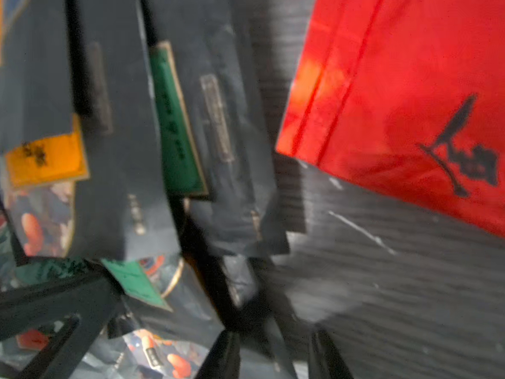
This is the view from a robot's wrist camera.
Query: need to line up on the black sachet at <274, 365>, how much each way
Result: 0.3 cm to the left, 0.8 cm down.
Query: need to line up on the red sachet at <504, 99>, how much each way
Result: 3.8 cm to the right, 7.7 cm up.
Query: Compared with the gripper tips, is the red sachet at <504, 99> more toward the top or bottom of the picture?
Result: Top.
